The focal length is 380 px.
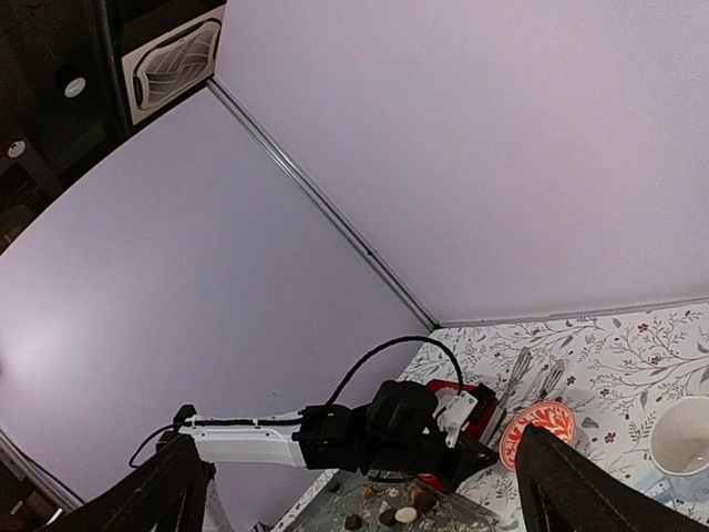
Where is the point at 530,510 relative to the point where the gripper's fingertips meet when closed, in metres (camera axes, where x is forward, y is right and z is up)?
(-0.013, 0.046, -0.014)

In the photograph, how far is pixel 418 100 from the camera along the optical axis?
58.0 cm

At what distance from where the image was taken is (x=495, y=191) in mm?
605

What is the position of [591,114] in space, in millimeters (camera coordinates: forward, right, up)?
(398, 303, 194)

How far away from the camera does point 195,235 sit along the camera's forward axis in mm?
858

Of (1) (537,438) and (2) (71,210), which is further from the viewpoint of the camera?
(2) (71,210)

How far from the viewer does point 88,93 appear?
6.886 feet

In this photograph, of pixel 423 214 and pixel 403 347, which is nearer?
pixel 423 214

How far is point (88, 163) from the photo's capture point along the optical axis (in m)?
2.566

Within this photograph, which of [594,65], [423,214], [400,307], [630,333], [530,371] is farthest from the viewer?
[400,307]

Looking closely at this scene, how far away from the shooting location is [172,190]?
2.780 ft

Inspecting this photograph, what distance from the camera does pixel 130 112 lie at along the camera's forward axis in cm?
233.1

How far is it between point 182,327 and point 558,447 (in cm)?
87.1

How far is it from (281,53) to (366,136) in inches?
10.24

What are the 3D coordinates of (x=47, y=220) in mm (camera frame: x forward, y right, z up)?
(699, -749, 109)

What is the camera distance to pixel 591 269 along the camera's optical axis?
0.560 meters

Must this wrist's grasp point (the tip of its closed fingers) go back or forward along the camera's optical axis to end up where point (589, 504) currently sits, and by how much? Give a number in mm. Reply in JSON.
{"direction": "back", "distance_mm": 38}

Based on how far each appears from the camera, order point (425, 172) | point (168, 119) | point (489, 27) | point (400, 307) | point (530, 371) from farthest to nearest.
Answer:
point (400, 307) > point (168, 119) > point (425, 172) > point (530, 371) > point (489, 27)

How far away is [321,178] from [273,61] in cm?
32.3

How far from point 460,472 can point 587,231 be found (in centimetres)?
40.6

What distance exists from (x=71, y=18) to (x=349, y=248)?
212.4 centimetres

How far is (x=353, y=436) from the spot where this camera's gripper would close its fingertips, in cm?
37.4

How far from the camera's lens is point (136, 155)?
81.8 cm

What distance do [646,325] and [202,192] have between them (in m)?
0.975

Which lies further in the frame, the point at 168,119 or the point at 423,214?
the point at 168,119

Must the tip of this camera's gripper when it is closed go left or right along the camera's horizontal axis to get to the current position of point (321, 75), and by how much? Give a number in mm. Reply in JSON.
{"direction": "left", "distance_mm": 70}

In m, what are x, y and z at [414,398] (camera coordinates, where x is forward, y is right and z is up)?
(0.422, 0.068, -0.156)
